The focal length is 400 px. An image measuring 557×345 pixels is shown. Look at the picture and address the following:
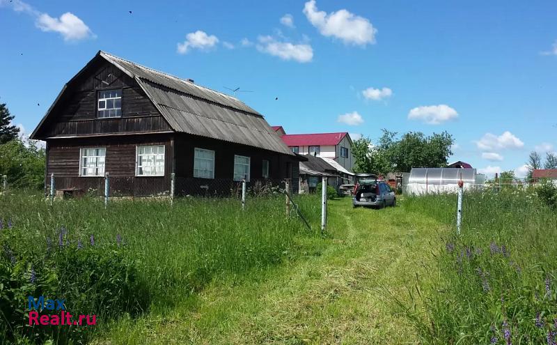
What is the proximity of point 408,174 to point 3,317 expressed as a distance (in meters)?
35.7

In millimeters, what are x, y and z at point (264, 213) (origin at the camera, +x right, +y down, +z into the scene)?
(-336, 966, 9398)

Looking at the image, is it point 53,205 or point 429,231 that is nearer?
point 53,205

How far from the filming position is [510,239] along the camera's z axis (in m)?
5.78

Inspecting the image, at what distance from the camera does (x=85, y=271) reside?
4.43 m

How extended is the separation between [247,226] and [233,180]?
554 inches

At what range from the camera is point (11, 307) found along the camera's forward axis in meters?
3.61

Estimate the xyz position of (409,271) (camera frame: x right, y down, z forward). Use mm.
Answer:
(2102, 1592, 6434)

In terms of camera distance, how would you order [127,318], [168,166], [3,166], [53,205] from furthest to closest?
[3,166] > [168,166] > [53,205] > [127,318]

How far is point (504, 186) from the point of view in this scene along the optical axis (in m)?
17.7

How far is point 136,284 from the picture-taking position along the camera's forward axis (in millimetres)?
4984

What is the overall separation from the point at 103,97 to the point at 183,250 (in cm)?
1656

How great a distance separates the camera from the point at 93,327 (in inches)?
166

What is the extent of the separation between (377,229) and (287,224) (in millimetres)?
3870

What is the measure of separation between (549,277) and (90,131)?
21.0 metres

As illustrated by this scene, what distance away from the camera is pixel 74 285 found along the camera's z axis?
4316mm

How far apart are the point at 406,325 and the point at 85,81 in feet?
68.3

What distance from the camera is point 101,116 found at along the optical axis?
20.3 metres

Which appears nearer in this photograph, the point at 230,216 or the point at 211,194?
the point at 230,216

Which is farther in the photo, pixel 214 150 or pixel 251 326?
pixel 214 150

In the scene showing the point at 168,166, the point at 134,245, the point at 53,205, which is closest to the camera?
the point at 134,245

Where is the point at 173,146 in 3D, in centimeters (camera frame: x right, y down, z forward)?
(-483, -118, 1828)

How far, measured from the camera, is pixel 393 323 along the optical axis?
4.43 m
